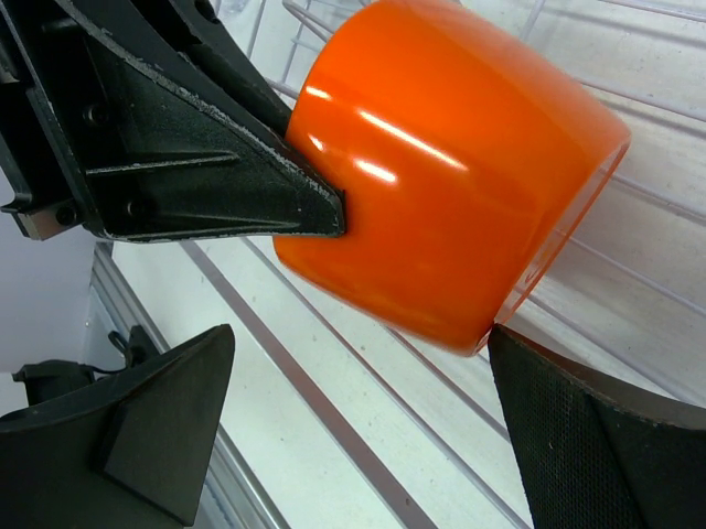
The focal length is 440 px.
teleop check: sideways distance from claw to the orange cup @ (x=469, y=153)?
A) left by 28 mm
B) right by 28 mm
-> B)
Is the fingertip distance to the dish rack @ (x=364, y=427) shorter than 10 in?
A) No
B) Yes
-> B)
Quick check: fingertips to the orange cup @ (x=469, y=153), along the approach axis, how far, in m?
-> 0.009 m.
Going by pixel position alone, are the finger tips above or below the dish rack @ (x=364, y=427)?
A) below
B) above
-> B)
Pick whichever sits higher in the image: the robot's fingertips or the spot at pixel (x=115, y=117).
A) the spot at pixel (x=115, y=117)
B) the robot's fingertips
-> A)
